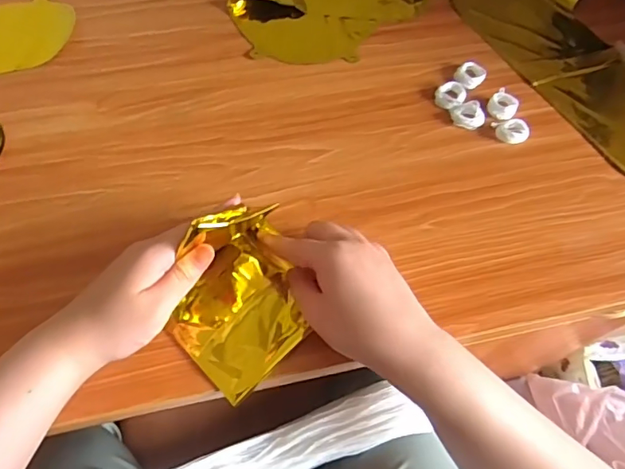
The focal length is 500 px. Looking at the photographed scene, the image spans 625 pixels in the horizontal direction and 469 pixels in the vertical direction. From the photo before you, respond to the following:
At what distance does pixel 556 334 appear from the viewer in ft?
3.071

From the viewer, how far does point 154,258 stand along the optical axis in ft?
1.103

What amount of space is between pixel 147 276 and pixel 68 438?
339 millimetres

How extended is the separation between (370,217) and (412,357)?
0.155m

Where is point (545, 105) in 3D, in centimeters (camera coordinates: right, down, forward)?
(24.1, -13.5, 53.3)

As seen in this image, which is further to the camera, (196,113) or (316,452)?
(316,452)

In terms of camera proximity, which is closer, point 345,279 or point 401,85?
point 345,279

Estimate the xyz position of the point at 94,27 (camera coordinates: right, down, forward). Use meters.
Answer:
(-0.251, -0.238, 0.537)

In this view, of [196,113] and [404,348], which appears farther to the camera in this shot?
[196,113]

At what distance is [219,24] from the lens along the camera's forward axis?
0.552 meters

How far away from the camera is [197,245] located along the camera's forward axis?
350 millimetres

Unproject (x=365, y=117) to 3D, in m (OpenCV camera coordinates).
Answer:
(0.053, -0.119, 0.504)

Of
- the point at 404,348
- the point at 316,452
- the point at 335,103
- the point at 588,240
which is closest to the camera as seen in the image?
the point at 404,348

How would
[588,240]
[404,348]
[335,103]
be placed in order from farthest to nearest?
1. [335,103]
2. [588,240]
3. [404,348]

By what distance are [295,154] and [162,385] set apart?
239 mm

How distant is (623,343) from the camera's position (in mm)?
1031

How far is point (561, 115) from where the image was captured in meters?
0.529

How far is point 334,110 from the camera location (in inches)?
19.80

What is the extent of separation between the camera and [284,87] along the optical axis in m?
0.512

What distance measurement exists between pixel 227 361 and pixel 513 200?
0.295 meters

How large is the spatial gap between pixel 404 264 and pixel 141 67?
345mm

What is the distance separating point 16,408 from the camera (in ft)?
0.959

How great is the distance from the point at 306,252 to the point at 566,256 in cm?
23.3
